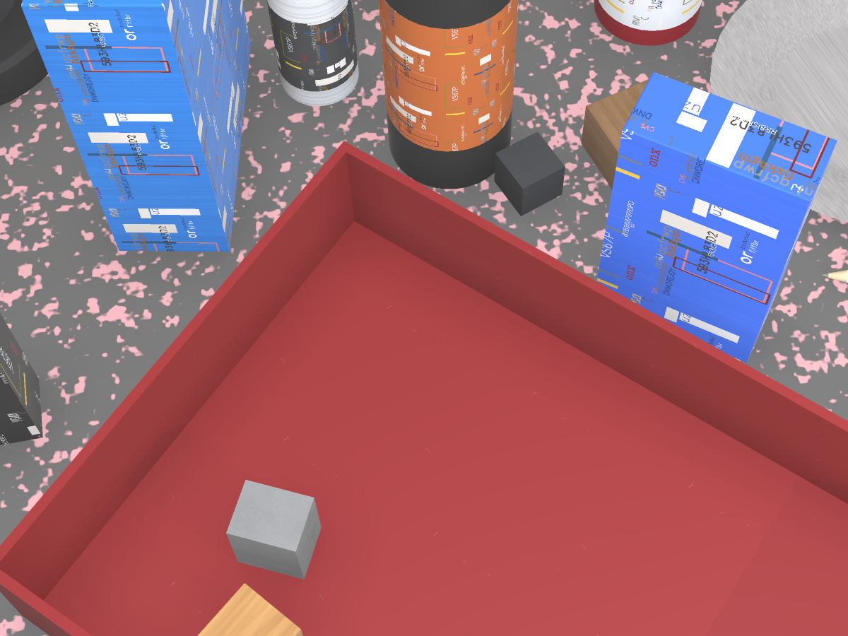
From the lens, the box near (152, 111) is about 29 in away.
The picture puts the block near (529, 173) at a depth of 33 in.
Pixel (390, 490) appears at a camera distance of 31 in.
